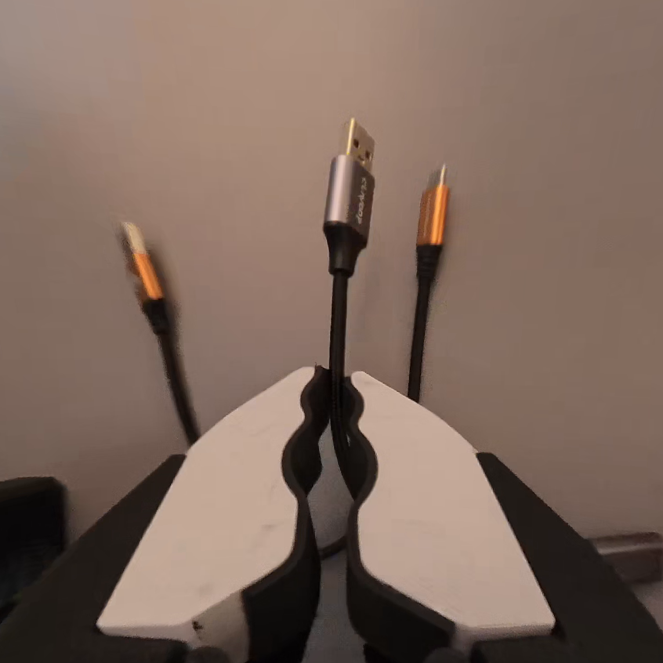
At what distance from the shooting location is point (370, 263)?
7.57 inches

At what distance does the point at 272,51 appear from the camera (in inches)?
8.19

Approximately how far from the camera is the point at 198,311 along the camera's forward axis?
19.8 centimetres

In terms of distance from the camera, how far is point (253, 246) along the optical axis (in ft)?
0.652

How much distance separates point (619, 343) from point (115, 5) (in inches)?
9.55

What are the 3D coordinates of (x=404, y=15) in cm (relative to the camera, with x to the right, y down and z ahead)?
(2.8, -11.8, 20.4)

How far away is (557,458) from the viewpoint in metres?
0.174

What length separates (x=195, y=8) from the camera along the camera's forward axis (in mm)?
214

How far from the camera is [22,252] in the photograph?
0.209 m

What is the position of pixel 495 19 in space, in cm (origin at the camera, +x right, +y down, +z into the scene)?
(6.3, -11.4, 19.9)

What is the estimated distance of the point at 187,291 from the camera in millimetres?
199

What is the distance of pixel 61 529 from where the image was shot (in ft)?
0.619

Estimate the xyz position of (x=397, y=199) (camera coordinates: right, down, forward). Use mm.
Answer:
(26, -48, 195)
